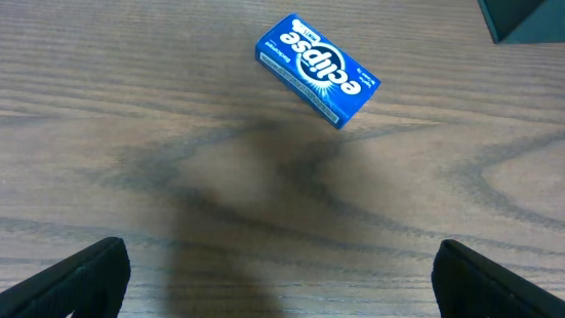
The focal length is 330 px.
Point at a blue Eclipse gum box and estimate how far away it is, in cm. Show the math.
Location: (333, 83)
Endpoints: (270, 30), (360, 106)
Size in pixels = sqrt((360 - 270)^2 + (106 - 30)^2) = 118 px
True size: about 7.6 cm
Depth = focal length * true size / size in pixels = 330 * 7.6 / 118 = 21.3 cm
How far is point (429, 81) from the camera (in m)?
0.239
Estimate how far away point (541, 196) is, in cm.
21.5
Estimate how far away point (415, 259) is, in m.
0.195
